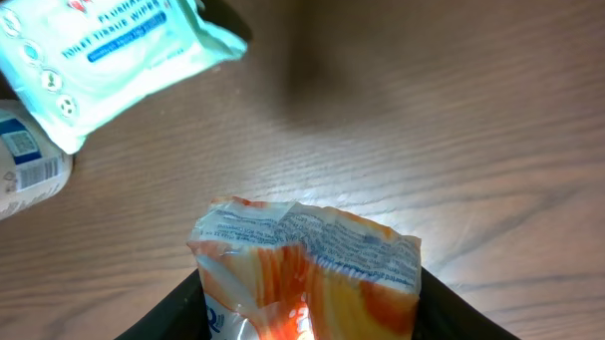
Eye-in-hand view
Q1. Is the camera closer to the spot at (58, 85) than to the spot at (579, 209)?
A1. Yes

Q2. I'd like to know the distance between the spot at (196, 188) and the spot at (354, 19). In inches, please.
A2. Roughly 5.5 inches

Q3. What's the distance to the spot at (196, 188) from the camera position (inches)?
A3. Roughly 8.3 inches

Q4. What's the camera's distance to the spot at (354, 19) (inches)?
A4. Roughly 6.9 inches

